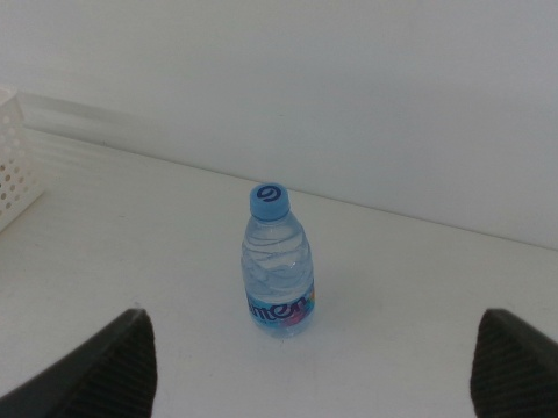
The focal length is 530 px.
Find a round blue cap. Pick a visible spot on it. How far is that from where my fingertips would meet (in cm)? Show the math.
Where the fingertips would meet: at (315, 347), depth ≈ 11.9 cm
Round blue cap: at (269, 207), depth ≈ 40.9 cm
Forward = object depth - fingertip depth = 40.9 - 11.9 = 29.0 cm
Right of the fingertips ≈ -2.0 cm
Down from the fingertips ≈ -3.2 cm
Total distance = √(forward² + right² + down²) = √(29.0² + (-2.0)² + (-3.2)²) = 29.2 cm
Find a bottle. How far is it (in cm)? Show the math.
Position in the image: (277, 253)
Opposite edges: (242, 264), (310, 256)
Apparent span = √((310 - 242)² + (264 - 256)²) = 68 px
Physical span ≈ 6.0 cm
Distance from the camera = focal length · physical span / apparent span = 530 · 6.0 / 68 = 46.8 cm
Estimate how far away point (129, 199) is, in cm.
67.7
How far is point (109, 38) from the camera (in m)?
0.646
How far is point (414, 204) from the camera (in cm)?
63.2
